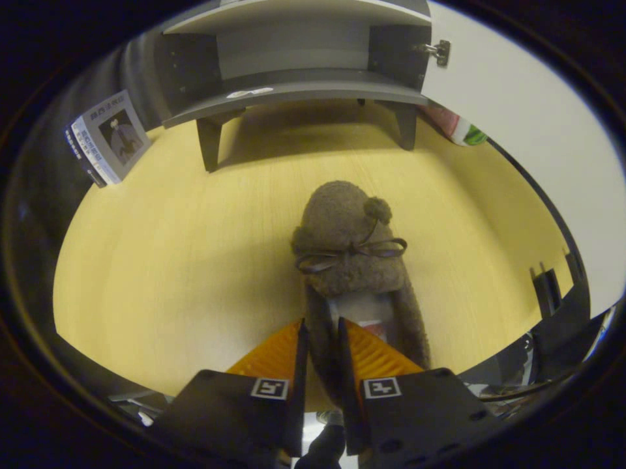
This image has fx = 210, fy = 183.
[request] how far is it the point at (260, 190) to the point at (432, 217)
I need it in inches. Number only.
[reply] 8.8
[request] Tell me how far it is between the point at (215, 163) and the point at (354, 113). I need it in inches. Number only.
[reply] 12.2
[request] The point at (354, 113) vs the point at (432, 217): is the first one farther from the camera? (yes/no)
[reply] Yes
